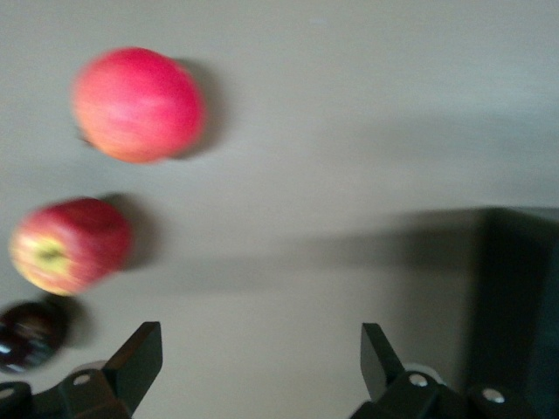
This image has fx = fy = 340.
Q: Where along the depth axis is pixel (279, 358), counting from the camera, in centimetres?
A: I'd estimate 29.6 cm.
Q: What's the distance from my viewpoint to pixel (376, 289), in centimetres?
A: Close to 27.2 cm.
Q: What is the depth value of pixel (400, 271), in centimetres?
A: Depth: 26.6 cm.
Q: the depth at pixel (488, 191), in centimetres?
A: 24.5 cm, roughly.
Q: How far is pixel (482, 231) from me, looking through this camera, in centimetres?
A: Maybe 25.1 cm.
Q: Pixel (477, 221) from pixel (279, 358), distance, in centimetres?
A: Best guess: 19.6 cm.
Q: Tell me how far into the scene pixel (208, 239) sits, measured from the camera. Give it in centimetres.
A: Approximately 28.1 cm.
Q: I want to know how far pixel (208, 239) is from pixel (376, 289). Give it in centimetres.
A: It's about 14.3 cm.
